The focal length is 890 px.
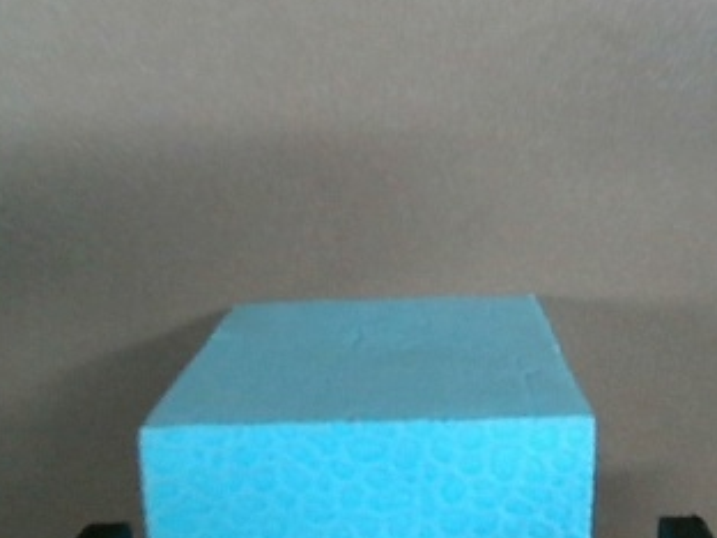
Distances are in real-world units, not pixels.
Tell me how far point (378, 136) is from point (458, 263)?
0.029m

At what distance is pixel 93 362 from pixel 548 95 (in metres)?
0.101

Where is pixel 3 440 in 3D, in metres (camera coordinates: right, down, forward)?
(-0.069, 0.033, 0.184)

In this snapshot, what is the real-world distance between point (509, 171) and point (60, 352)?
9.3 cm

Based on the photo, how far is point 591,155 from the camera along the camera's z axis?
0.165m

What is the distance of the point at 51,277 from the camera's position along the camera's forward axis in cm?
17.5

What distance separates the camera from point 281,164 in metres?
0.168

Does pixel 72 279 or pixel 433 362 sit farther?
pixel 72 279

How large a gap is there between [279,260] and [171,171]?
0.026 m

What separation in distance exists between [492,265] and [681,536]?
0.060 m

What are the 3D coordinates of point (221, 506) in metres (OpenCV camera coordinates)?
(-0.017, 0.030, 0.119)

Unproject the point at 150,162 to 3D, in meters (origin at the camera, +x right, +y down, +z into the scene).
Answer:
(-0.038, -0.020, 0.169)

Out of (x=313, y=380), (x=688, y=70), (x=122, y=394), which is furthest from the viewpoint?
(x=122, y=394)

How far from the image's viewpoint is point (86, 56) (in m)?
0.165

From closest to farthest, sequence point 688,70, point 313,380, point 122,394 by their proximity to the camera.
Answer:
1. point 313,380
2. point 688,70
3. point 122,394

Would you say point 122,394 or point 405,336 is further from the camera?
point 122,394

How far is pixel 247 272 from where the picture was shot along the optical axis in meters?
0.174

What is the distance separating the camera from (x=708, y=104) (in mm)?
161

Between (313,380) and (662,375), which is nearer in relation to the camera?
(313,380)

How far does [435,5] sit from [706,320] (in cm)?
8.1

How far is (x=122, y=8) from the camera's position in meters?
0.162

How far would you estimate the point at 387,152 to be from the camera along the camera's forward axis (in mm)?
167

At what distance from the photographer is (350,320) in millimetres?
161
